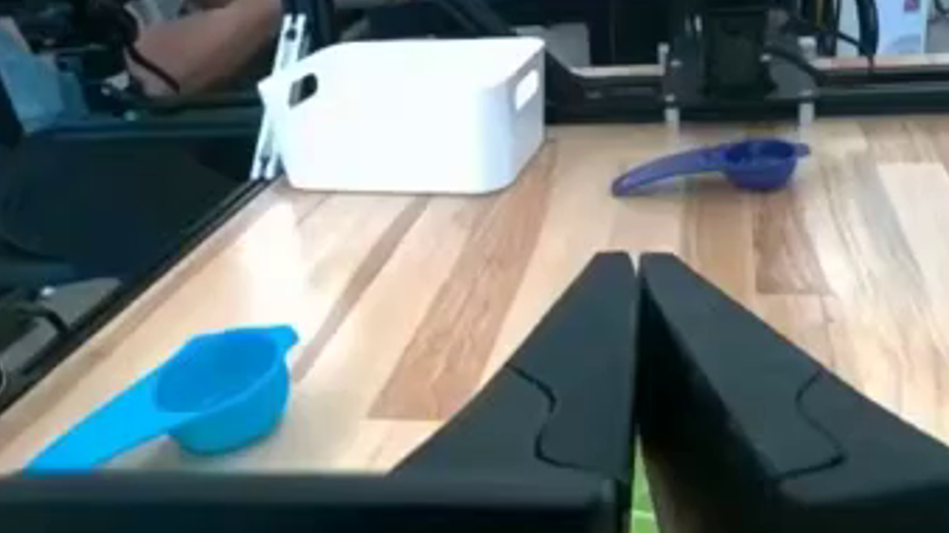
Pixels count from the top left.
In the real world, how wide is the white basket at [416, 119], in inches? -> 8.0 in.
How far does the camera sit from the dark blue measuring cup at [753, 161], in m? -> 0.626 m.
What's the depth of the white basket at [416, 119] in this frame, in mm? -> 636 mm.
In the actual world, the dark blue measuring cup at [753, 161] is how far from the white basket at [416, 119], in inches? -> 9.2 in.
